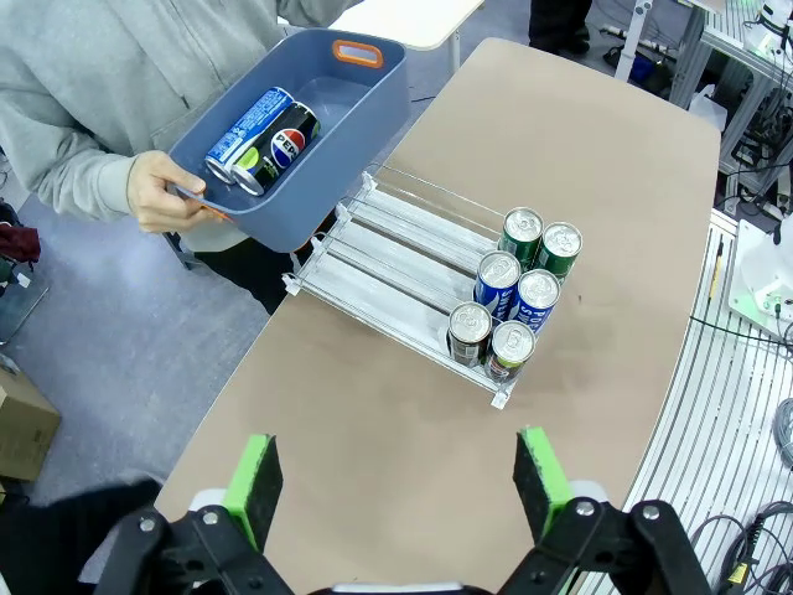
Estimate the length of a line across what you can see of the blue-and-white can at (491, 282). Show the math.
Actual span ≈ 4.7 cm
Endpoints: (477, 278), (515, 289)
Span in pixels = sqrt((515 - 477)^2 + (289 - 278)^2) = 40 px
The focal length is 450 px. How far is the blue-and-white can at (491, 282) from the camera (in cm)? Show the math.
Distance = focal length * actual span / span in pixels = 450 * 4.7 / 40 = 52.9 cm
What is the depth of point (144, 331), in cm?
169.6
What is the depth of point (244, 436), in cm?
61.4
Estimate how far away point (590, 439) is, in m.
0.566
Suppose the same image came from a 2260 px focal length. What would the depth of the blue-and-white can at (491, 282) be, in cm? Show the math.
Distance = focal length * actual span / span in pixels = 2260 * 4.7 / 40 = 265.6 cm
